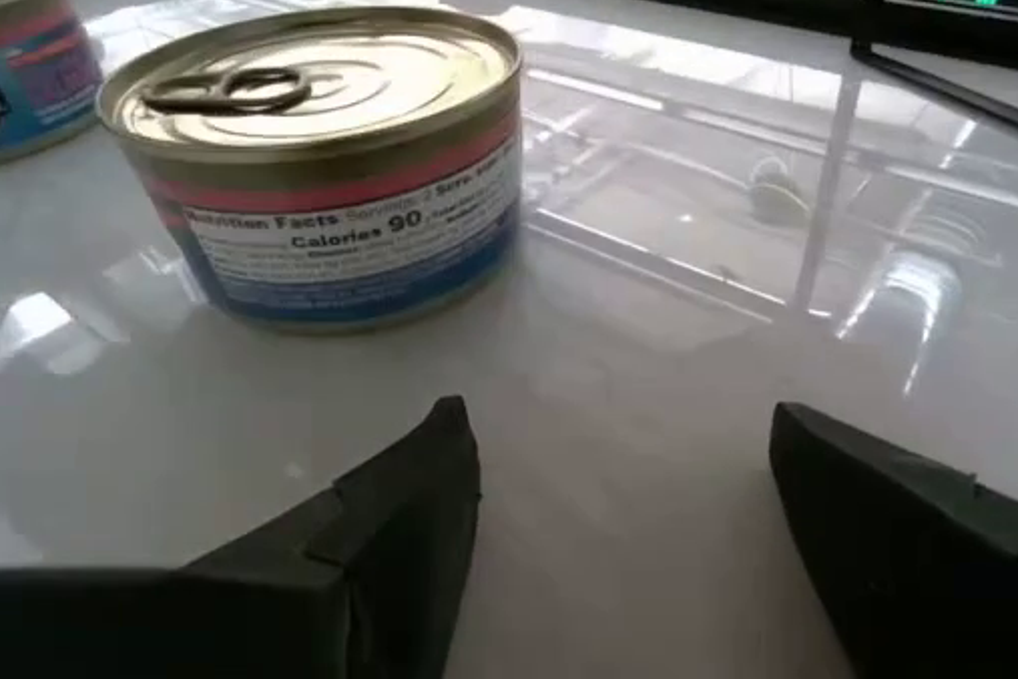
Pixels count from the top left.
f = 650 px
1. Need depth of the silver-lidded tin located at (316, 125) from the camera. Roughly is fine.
The camera is 112 mm from the silver-lidded tin located at (316, 125).
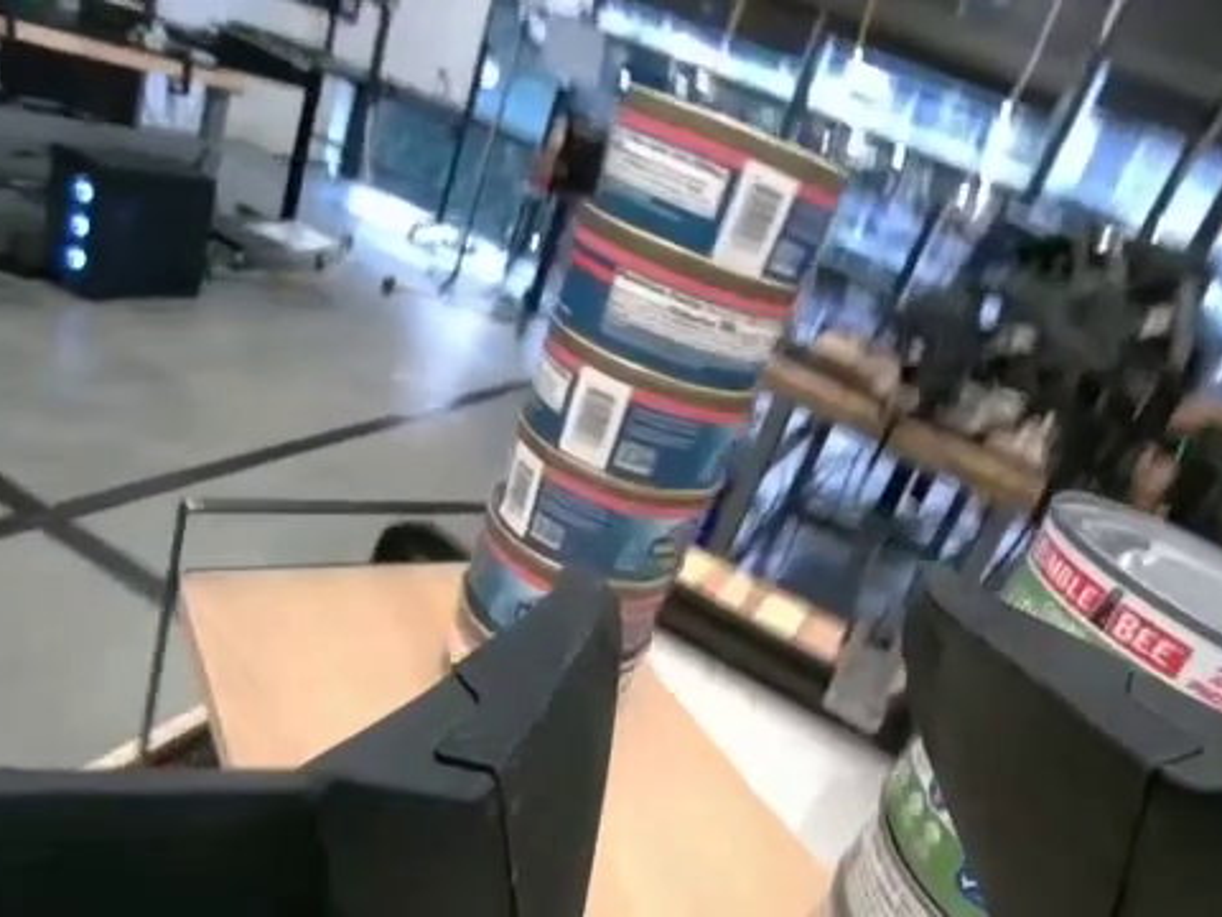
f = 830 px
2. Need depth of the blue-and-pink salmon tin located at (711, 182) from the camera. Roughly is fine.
The camera is 255 mm from the blue-and-pink salmon tin located at (711, 182).
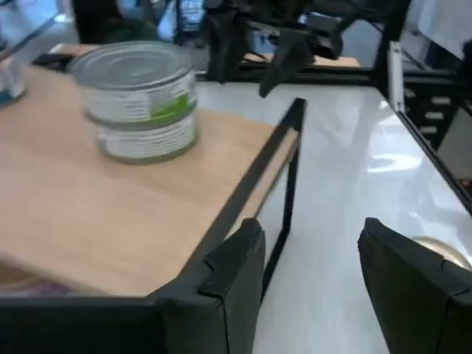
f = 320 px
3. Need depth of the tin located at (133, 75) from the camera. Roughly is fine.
The camera is 224 mm from the tin located at (133, 75).
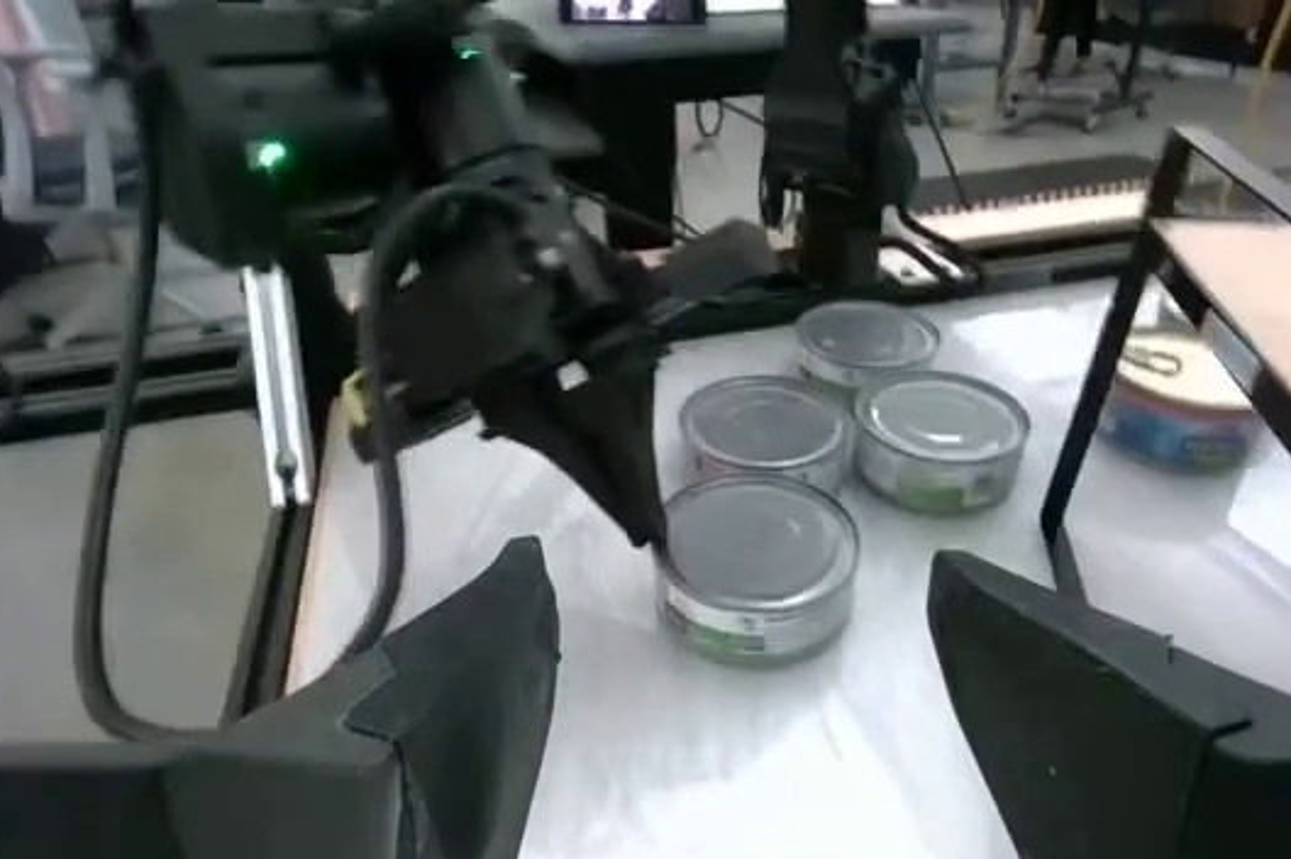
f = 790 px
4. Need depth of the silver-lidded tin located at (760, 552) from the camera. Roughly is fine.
The camera is 332 mm from the silver-lidded tin located at (760, 552).
